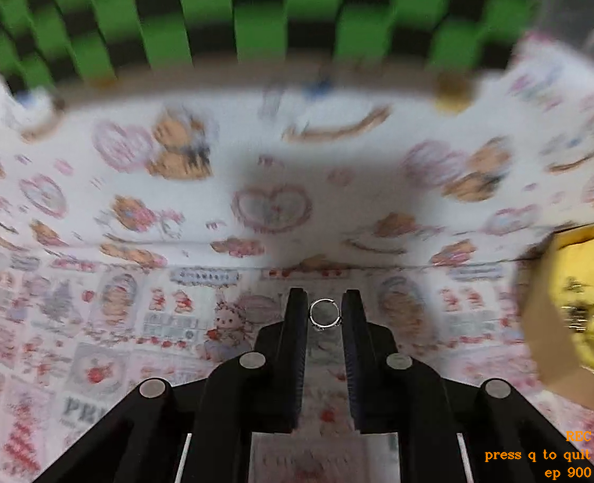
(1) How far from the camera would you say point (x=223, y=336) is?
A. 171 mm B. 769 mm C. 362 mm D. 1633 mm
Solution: A
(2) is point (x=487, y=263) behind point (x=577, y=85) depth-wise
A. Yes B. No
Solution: A
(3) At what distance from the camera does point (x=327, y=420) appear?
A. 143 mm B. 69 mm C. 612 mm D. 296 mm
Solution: A
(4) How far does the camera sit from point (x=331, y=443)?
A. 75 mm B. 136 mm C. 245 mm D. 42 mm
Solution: B
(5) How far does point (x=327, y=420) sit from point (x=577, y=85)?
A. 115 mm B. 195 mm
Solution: B
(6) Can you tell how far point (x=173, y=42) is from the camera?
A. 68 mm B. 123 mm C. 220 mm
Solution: A
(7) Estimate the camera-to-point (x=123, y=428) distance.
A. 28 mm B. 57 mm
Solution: B
